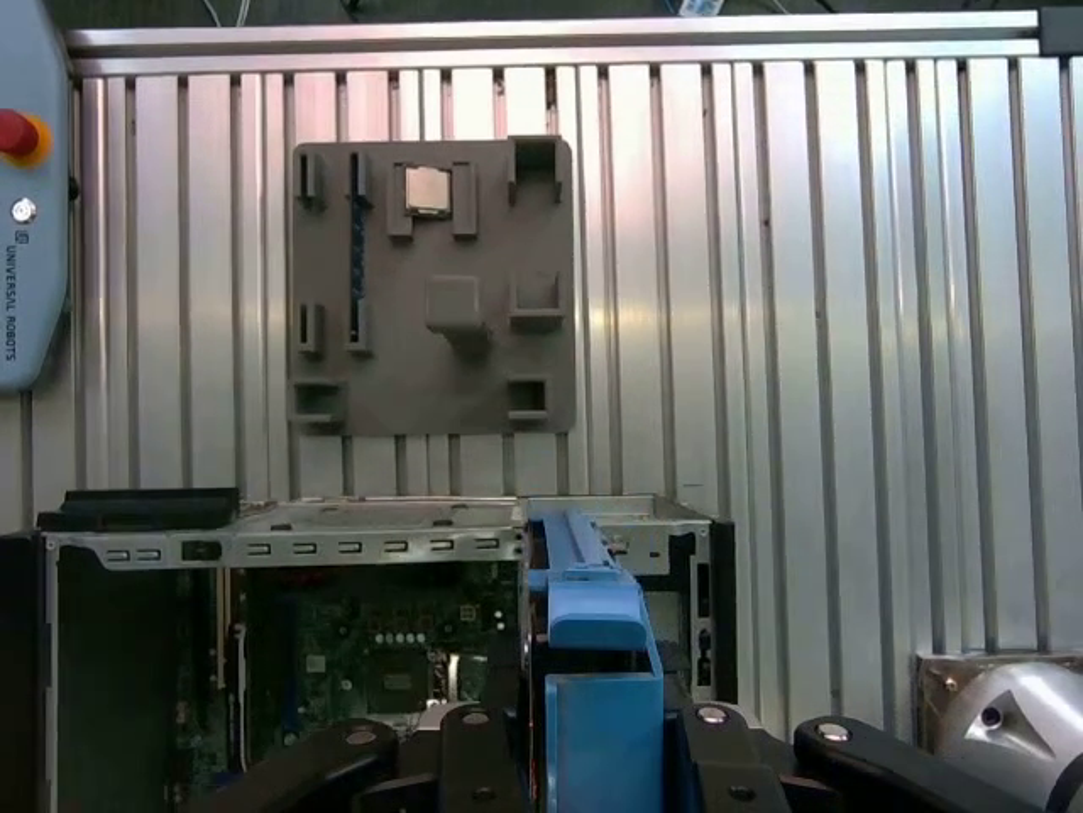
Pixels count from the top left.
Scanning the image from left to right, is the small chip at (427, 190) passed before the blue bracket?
yes

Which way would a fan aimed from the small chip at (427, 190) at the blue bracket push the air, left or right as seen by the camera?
right

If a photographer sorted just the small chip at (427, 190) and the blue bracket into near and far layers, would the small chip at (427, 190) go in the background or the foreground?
the background

